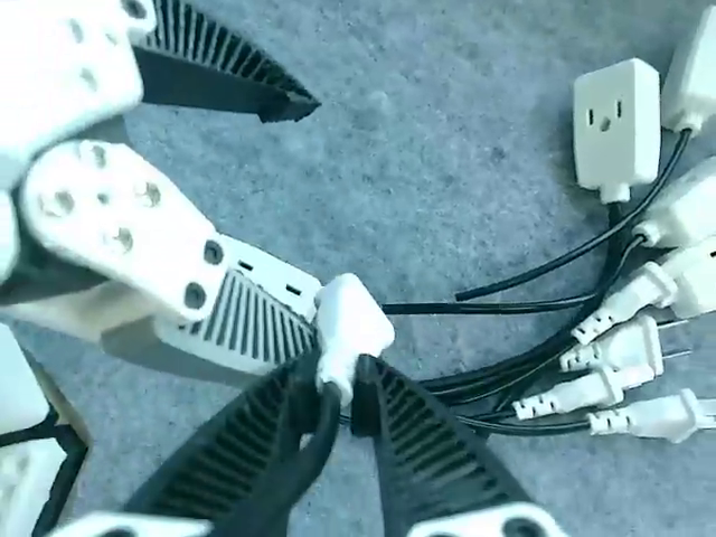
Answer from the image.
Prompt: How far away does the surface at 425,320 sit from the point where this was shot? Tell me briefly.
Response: The range from the camera to the surface at 425,320 is 0.205 m.

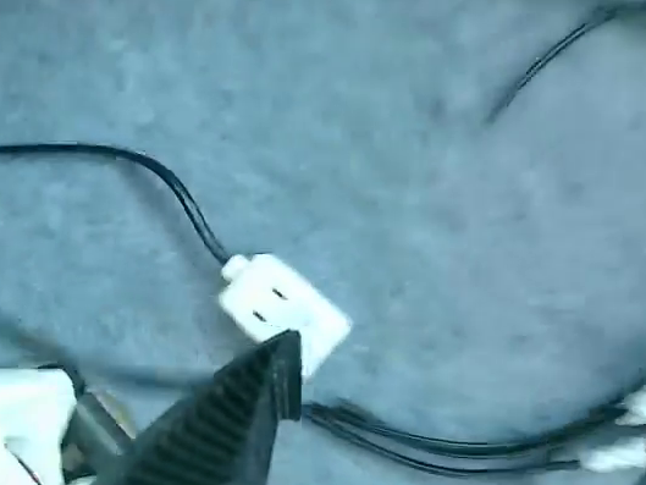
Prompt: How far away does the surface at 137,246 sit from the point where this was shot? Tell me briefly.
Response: The range from the camera to the surface at 137,246 is 0.245 m.

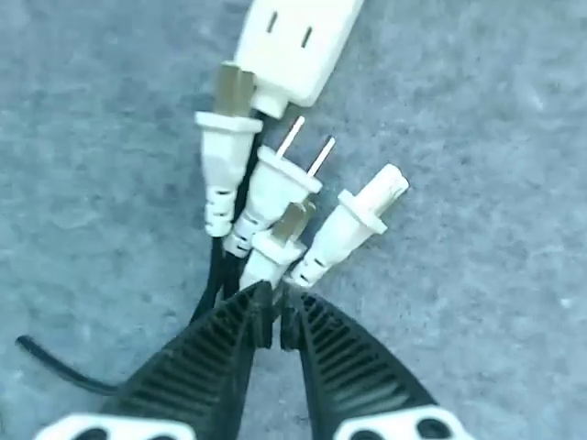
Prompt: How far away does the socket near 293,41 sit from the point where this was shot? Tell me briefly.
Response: The range from the camera to the socket near 293,41 is 0.127 m.

